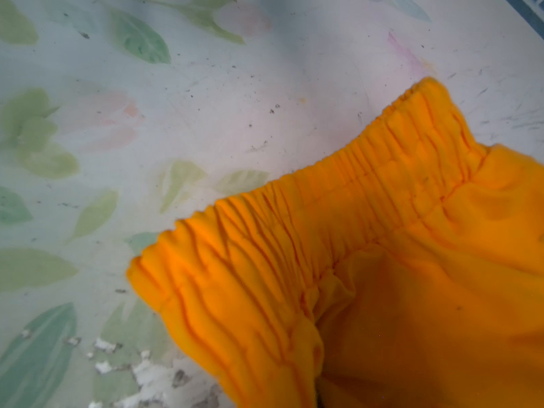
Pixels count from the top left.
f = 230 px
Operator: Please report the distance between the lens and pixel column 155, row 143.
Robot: 12.9 centimeters
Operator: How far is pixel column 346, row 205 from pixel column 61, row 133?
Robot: 15.3 centimeters
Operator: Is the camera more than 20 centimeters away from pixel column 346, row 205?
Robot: no
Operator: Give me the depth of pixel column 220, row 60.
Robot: 16.2 centimeters
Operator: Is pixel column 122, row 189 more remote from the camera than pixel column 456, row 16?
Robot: no
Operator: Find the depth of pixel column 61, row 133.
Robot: 12.1 centimeters
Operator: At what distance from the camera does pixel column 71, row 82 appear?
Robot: 13.3 centimeters
